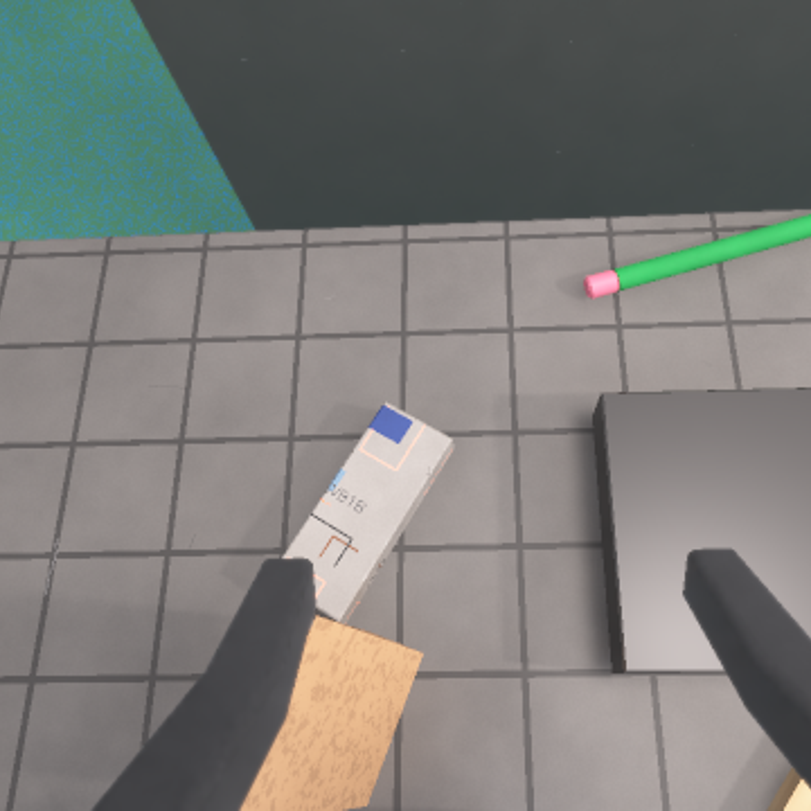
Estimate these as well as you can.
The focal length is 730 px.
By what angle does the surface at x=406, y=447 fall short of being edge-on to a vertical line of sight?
Around 90 deg.
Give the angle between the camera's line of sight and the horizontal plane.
Around 69 deg.
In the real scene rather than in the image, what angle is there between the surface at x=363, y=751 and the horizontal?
Around 75 deg.
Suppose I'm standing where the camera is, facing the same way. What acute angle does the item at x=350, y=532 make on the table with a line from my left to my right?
Around 58 deg.
